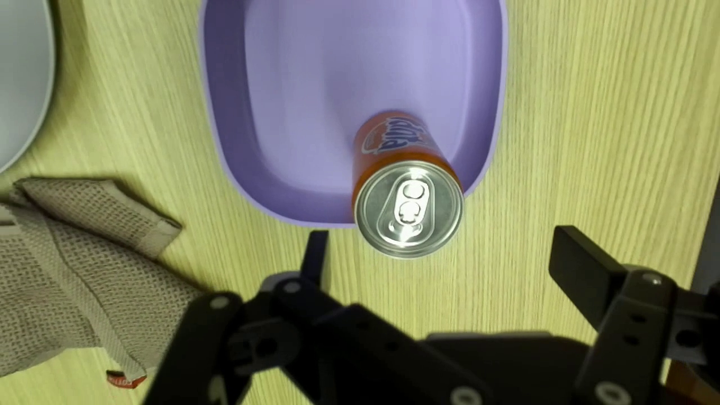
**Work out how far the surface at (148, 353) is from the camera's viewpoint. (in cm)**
34.6 centimetres

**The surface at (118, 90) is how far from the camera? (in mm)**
279 millimetres

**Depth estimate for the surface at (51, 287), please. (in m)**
0.315 metres

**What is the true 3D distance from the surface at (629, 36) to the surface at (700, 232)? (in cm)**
16.9 centimetres

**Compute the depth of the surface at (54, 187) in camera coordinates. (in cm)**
29.5 centimetres

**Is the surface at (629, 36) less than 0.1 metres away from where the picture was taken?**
no

